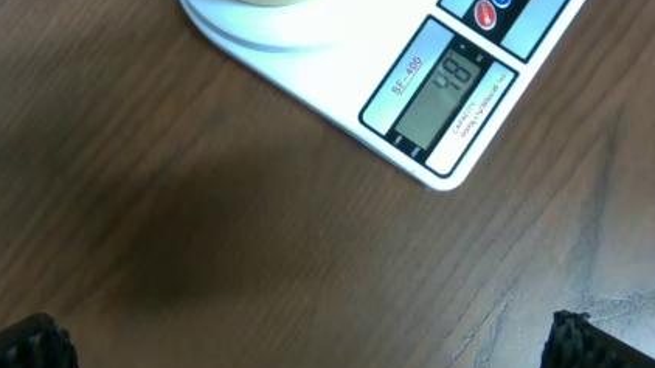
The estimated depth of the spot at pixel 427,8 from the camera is 260 mm.
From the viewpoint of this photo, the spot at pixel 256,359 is 263 mm away.
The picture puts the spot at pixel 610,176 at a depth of 258 mm.
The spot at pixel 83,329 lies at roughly 275 mm from the camera.
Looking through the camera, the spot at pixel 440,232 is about 263 mm away.
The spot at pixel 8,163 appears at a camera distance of 296 mm.
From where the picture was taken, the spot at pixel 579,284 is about 251 mm away.
